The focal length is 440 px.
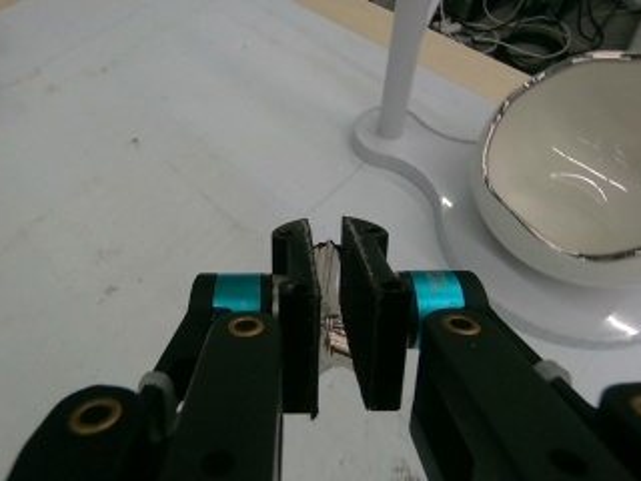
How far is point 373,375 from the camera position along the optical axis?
3.28 inches

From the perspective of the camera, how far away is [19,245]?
12.35 inches

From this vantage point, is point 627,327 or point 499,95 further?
point 499,95

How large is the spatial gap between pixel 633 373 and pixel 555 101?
0.568ft

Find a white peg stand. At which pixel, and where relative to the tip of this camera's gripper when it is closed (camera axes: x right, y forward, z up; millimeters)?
(405, 69), offset (60, 193, 126)

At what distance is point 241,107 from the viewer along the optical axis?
393mm

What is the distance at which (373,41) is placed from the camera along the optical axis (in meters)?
0.442

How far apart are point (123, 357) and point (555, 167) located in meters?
0.319

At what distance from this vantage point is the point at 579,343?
282 millimetres

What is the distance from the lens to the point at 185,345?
7.5cm

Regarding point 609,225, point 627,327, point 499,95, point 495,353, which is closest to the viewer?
point 495,353

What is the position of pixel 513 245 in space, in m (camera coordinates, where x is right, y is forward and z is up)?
(0.113, 0.268, -0.003)

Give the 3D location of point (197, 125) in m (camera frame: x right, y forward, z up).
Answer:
(-0.111, 0.382, 0.104)

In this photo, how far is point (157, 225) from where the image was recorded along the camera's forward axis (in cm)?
32.6

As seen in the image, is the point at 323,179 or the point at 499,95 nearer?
the point at 323,179

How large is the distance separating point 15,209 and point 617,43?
1.774m

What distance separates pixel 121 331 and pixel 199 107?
21.8cm

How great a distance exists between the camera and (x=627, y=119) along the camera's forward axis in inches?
11.15
